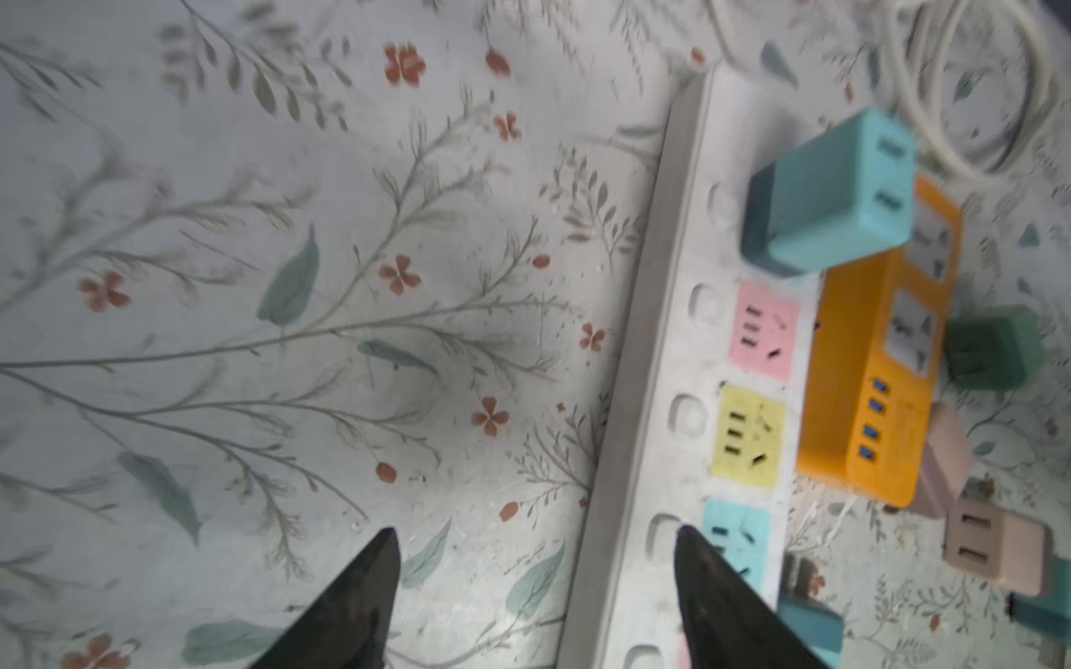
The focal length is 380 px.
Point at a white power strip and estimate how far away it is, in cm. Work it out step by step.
Pixel: (734, 126)
Edge pixels: (621, 362), (802, 400)
Size in pixels = sqrt((802 - 621)^2 + (400 - 362)^2) = 185 px
True size ≈ 8.1 cm
Distance = focal length * true size / size in pixels = 380 * 8.1 / 185 = 16.6 cm
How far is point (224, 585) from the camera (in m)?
0.121
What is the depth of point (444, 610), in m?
0.141
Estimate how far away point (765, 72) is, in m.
0.212
